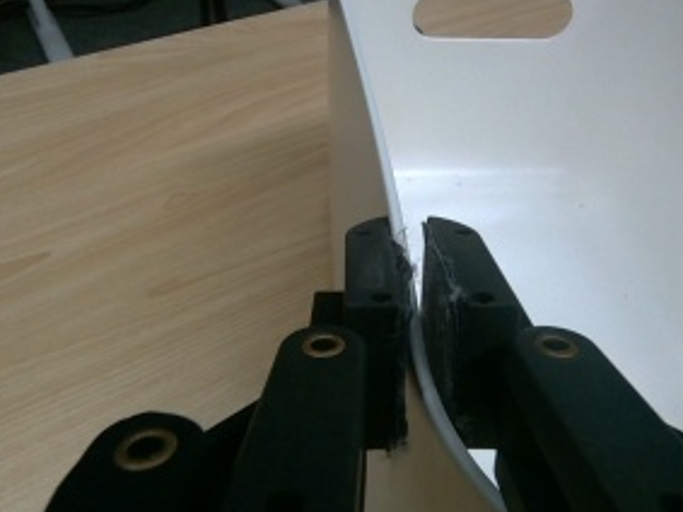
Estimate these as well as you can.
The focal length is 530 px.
Question: The spot at pixel (x=442, y=484) — depth in centimeters? Leave out the unit.
Answer: 8.0

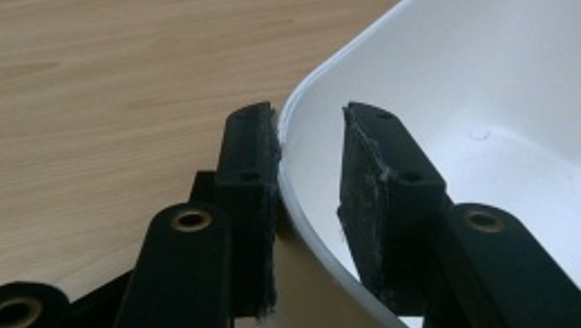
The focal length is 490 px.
Question: The spot at pixel (x=97, y=197) — depth in centimeters? Leave out the unit.
Answer: 24.8

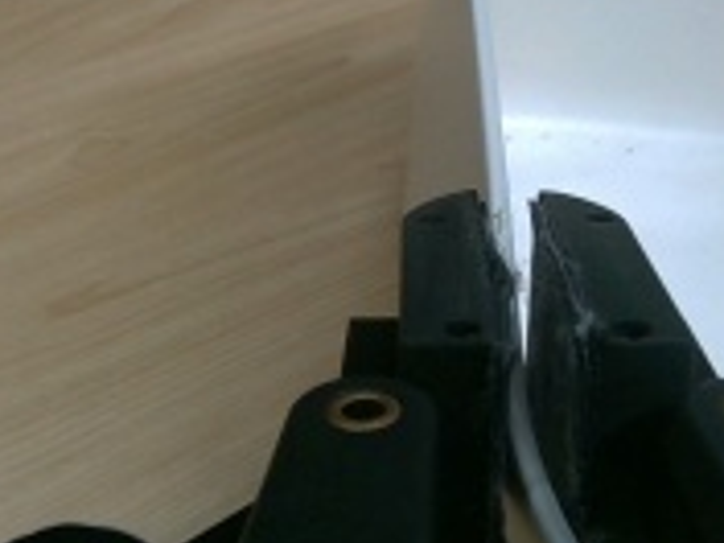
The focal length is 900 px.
Question: The spot at pixel (x=331, y=6) — depth in centimeters? Leave out the unit.
Answer: 37.4

